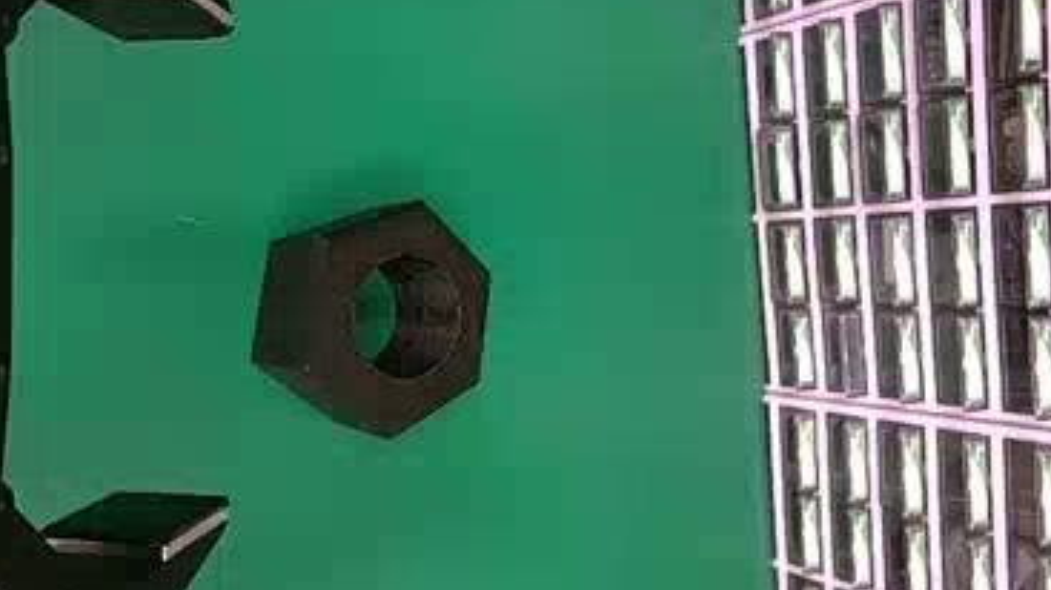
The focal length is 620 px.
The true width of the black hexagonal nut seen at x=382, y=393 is 9.2 cm.
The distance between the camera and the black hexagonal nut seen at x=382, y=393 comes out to 24.3 cm.
